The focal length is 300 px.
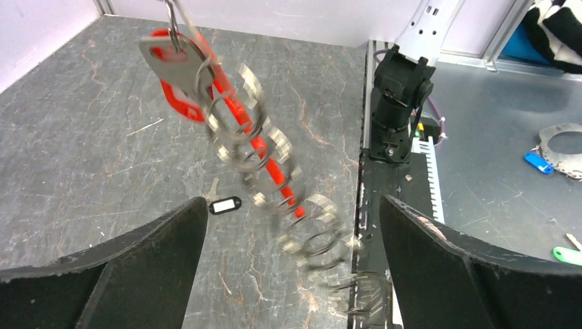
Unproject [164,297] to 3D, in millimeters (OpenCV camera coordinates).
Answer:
(-45, 45, 101)

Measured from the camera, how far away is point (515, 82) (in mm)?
680

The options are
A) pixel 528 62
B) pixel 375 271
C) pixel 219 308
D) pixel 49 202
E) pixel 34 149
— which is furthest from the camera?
pixel 528 62

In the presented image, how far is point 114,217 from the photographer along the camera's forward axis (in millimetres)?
424

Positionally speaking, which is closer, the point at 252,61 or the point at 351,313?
the point at 351,313

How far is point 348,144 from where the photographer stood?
1.755 ft

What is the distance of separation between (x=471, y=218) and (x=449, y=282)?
17.12 inches

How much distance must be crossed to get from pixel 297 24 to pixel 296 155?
420mm

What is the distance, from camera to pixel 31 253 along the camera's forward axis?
386 millimetres

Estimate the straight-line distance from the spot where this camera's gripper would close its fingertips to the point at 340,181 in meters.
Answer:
0.344

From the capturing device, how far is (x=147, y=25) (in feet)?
2.502

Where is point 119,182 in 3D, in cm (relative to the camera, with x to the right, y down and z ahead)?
(-27.5, 2.7, 46.1)

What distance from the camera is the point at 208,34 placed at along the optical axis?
74.6 cm

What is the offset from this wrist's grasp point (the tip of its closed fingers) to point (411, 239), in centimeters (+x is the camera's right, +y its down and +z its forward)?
(4.4, 0.8, -4.2)

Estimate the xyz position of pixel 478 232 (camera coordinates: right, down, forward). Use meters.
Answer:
(0.270, 0.099, 0.436)

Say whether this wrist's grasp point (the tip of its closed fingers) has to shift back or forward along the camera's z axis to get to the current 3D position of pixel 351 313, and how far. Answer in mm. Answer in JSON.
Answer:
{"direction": "forward", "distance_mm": 213}

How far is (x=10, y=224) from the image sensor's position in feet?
1.348

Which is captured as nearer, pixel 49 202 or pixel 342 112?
pixel 49 202

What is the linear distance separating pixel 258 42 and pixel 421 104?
0.446m

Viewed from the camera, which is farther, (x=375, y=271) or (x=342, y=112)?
(x=342, y=112)

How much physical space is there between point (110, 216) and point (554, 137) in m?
0.792

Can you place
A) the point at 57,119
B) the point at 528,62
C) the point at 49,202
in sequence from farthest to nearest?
the point at 528,62 > the point at 57,119 > the point at 49,202

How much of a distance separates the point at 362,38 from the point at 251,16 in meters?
0.291

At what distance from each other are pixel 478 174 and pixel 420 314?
1.596 ft

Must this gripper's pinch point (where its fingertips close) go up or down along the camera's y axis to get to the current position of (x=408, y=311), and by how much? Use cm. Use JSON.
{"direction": "down", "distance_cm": 3.7}

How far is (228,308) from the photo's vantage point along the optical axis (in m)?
0.359

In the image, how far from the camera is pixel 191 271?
127 mm
